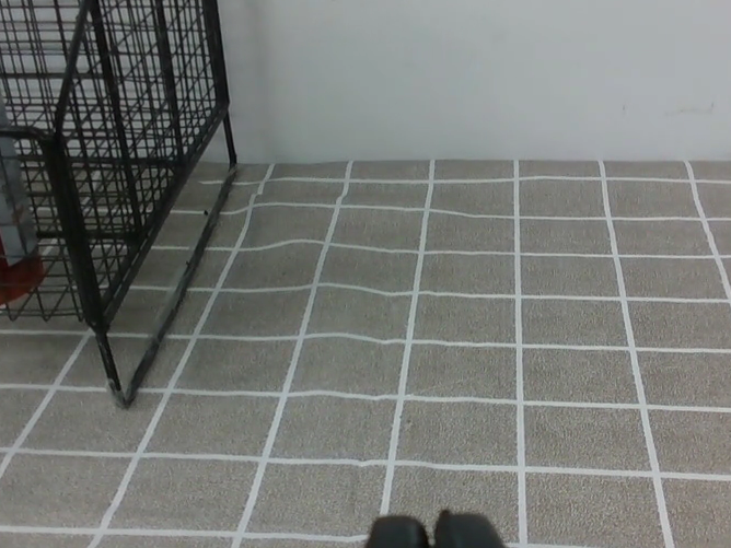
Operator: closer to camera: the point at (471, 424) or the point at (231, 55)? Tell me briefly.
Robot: the point at (471, 424)
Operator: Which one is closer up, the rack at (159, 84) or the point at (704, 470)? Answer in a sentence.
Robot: It's the point at (704, 470).
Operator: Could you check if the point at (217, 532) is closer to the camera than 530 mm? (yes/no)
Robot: yes
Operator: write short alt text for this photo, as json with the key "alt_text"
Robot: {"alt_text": "a black wire rack standing on a grey surface marked with a white grid, in front of a plain pale wall"}
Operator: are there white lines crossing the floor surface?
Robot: yes, in a grid
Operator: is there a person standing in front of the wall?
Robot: no, there's nobody in view.
